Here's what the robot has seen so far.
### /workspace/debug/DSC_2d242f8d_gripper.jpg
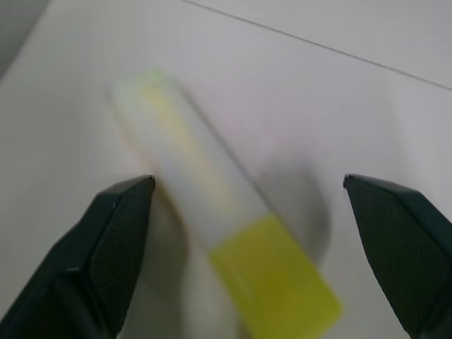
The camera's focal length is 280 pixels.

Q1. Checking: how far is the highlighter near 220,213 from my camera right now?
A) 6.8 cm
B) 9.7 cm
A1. B)

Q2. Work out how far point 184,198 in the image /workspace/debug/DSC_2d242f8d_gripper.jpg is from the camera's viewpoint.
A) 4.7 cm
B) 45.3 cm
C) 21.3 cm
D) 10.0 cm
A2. D)

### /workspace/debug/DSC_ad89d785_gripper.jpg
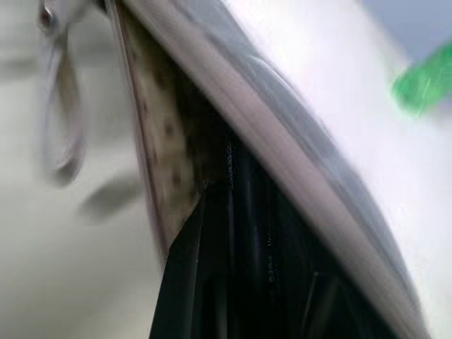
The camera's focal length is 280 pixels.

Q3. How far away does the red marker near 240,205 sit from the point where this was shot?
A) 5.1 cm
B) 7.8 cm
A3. B)

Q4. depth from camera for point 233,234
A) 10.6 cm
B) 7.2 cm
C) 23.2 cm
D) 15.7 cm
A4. B)

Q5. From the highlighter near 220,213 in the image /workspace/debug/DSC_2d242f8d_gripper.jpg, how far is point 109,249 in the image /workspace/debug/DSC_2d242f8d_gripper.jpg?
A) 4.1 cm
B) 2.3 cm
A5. A)

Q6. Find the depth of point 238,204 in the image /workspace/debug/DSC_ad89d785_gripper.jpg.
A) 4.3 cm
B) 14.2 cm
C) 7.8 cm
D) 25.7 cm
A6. C)

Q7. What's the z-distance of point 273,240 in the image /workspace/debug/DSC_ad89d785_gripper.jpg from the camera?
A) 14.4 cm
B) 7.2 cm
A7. B)

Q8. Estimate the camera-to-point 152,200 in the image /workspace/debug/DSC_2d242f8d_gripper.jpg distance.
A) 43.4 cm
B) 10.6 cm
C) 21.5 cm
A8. B)

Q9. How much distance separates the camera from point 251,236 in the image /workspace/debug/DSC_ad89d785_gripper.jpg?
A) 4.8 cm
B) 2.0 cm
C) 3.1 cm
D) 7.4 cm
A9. D)

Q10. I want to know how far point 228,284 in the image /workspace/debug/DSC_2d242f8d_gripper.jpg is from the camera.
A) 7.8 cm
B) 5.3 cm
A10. A)

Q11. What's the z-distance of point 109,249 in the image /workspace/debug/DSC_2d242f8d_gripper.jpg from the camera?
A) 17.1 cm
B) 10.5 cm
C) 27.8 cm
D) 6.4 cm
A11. D)

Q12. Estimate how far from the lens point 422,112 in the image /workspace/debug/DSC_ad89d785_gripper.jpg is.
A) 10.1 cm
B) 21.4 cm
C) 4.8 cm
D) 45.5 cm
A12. D)

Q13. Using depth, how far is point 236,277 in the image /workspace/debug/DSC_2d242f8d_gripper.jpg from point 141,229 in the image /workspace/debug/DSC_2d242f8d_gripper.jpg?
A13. 3.1 cm

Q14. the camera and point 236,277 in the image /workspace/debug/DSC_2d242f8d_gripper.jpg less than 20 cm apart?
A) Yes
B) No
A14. A)

